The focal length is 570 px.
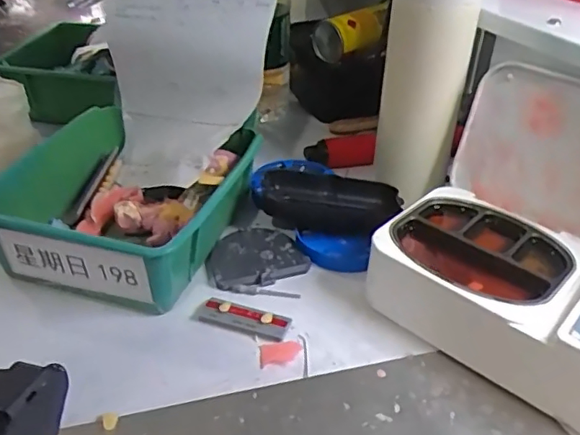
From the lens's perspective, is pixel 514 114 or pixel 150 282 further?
pixel 514 114

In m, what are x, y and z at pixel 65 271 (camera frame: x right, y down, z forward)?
(-0.151, 0.037, 0.382)

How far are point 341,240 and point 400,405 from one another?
15.6 centimetres

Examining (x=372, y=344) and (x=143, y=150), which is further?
(x=143, y=150)

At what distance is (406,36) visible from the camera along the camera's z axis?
0.42m

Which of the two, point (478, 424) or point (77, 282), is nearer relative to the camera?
point (478, 424)

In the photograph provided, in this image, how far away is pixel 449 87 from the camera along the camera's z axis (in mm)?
456

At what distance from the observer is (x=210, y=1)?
45.1cm

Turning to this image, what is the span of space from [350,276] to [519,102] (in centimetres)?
18.0

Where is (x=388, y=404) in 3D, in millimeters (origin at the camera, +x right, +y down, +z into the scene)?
(58, 110, 336)

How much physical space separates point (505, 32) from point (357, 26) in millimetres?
209

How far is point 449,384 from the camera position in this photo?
1.149ft

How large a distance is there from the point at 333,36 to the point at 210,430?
43.5 cm

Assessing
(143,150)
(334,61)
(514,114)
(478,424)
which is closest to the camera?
(478,424)

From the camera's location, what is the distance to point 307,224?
0.48 metres

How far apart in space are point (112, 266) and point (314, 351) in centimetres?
14.2

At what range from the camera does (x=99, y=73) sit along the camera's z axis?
0.56m

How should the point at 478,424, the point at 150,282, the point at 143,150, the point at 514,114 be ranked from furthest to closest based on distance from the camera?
the point at 143,150
the point at 514,114
the point at 150,282
the point at 478,424

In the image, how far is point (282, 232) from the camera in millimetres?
467

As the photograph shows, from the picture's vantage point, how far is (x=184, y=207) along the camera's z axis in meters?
0.44

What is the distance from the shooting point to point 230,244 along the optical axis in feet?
1.47

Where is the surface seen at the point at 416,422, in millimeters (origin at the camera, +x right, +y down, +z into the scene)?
(73, 118, 327)

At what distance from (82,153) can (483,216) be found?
12.94 inches
